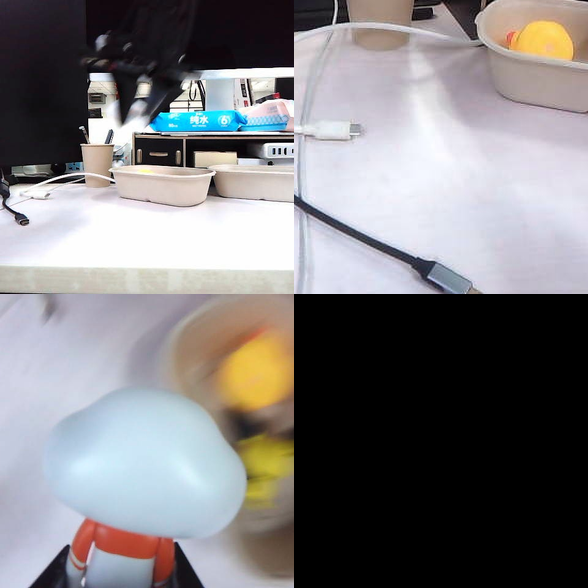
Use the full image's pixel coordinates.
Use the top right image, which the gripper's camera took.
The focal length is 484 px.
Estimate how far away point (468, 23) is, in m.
0.454
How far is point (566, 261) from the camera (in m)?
0.256
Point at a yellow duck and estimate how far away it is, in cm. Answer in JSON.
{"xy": [545, 41], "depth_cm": 37.6}
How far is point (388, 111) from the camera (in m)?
0.360
